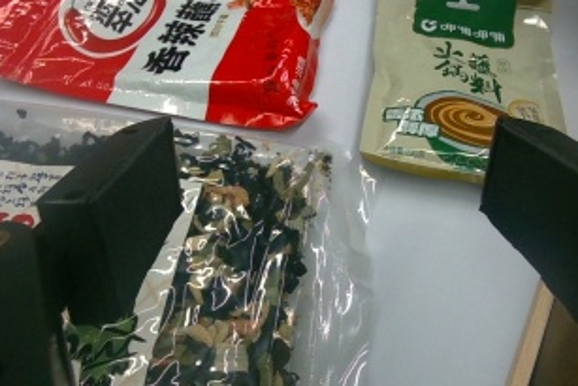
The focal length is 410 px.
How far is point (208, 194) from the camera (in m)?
0.19
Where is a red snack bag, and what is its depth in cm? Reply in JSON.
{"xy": [113, 19], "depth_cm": 27.2}
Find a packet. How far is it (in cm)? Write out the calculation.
Position in the image: (464, 59)
Edge pixels: (375, 74), (558, 94)
Size in the image = √((558 - 375)² + (94 - 74)²) = 184 px
True size ≈ 13.0 cm
Distance = focal length × true size / size in the image = 410 × 13.0 / 184 = 29.0 cm
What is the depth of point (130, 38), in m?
0.27
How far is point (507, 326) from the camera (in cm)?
19.1
